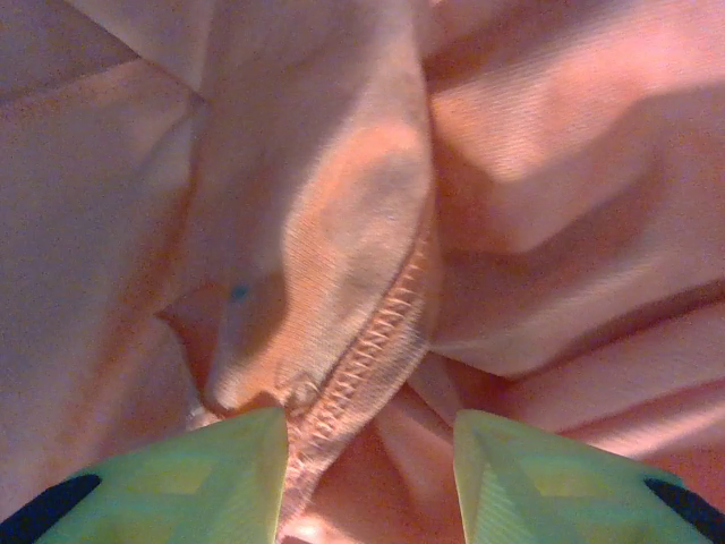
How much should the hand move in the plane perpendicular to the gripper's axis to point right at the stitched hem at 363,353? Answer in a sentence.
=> The gripper is lined up with the stitched hem at 363,353 once it moves 0 cm left and 1 cm up.
